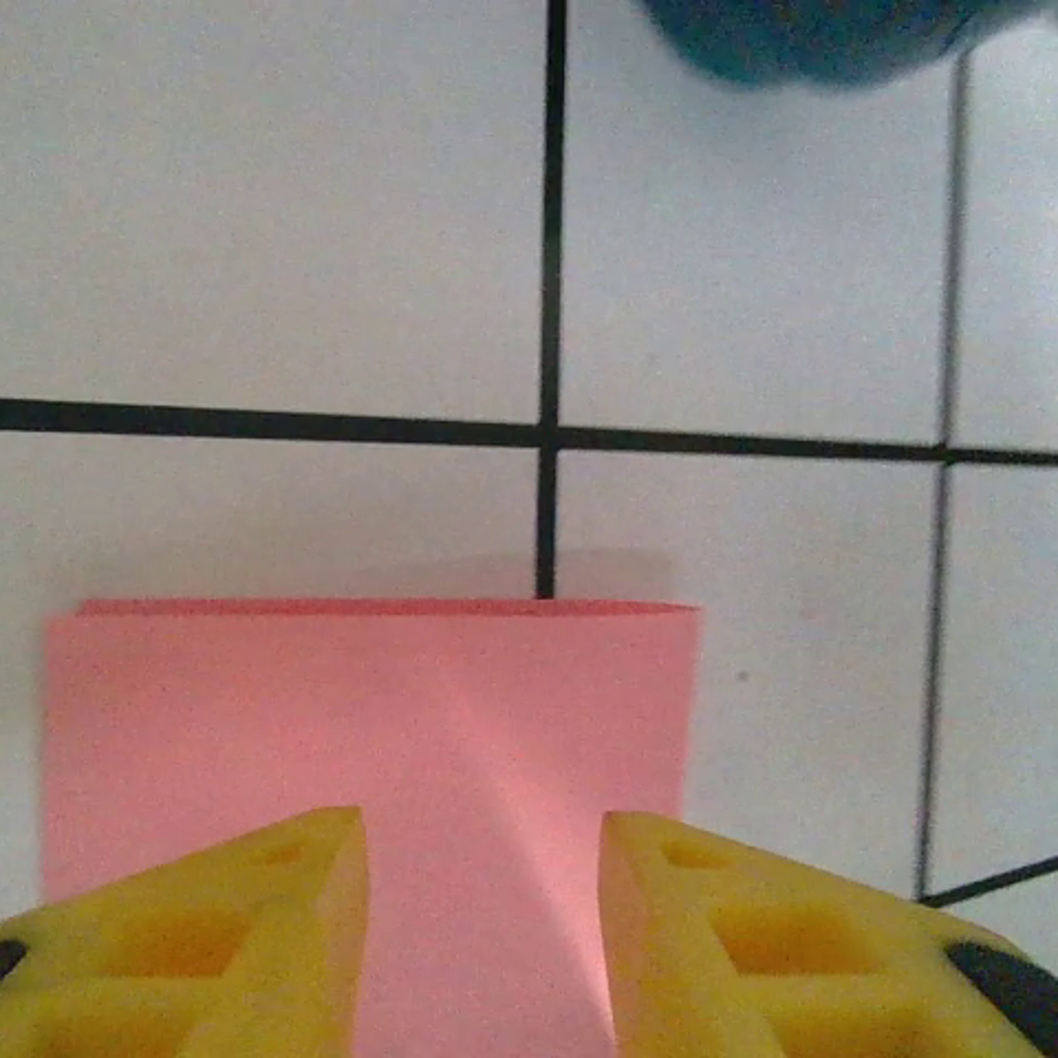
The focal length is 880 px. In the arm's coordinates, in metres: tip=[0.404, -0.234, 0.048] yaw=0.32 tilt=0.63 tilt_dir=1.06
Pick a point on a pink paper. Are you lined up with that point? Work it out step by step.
Pink paper: at (483, 726)
Where the gripper would land if lowered vertically: (349, 753)
Gap right in the image: about 0.022 m
Gap up in the image: about 0.001 m
Image right, in the arm's axes = (cos(yaw), sin(yaw)) = (cos(0.32), sin(0.32)) = (0.949, 0.315)
Image up, in the arm's axes = (-sin(yaw), cos(yaw)) = (-0.315, 0.949)
Move = gap right * image right + gap up * image up = 0.022 * (0.949, 0.315) + 0.001 * (-0.315, 0.949) = (0.021, 0.008) m
Target = tip + move = (0.404, -0.234) + (0.021, 0.008) = (0.425, -0.226) m
Distance to move = sqrt(0.021^2 + 0.008^2) = 0.022 m
Lined up (within 0.02 m)? 0.022 >= 0.02, so no
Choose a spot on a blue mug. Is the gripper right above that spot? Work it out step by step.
Blue mug: at (748, 42)
Where the gripper would land if lowered vertically: (349, 753)
Gap right in the image: about 0.059 m
Gap up in the image: about 0.109 m
Image right, in the arm's axes = (cos(yaw), sin(yaw)) = (cos(0.32), sin(0.32)) = (0.949, 0.315)
Image up, in the arm's axes = (-sin(yaw), cos(yaw)) = (-0.315, 0.949)
Move = gap right * image right + gap up * image up = 0.059 * (0.949, 0.315) + 0.109 * (-0.315, 0.949) = (0.022, 0.122) m
Target = tip + move = (0.404, -0.234) + (0.022, 0.122) = (0.426, -0.112) m
Distance to move = sqrt(0.022^2 + 0.122^2) = 0.124 m
Lined up (within 0.02 m)? 0.124 >= 0.02, so no
